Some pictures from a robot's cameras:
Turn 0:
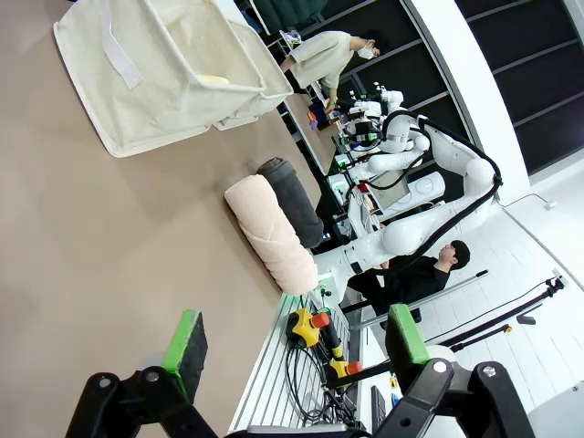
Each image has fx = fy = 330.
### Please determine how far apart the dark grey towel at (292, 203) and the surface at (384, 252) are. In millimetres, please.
461

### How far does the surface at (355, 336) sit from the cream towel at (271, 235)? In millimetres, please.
918

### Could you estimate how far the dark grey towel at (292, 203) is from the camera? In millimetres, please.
675

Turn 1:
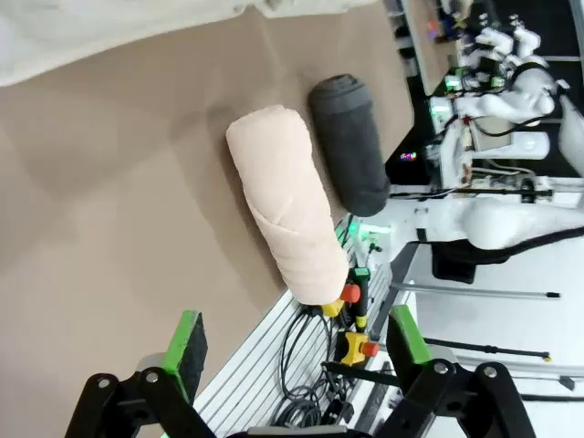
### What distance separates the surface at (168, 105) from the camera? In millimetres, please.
259

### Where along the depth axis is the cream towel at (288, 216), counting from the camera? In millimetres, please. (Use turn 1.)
314

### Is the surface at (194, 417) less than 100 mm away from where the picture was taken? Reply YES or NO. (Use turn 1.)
YES

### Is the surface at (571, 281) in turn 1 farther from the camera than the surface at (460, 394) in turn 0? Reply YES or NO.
YES

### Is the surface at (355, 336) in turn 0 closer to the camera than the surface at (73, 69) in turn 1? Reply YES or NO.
NO

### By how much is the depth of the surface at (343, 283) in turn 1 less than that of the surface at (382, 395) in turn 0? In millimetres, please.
749

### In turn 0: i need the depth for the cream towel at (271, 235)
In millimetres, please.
522

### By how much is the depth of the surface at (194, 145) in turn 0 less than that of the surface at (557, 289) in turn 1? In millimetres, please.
1759

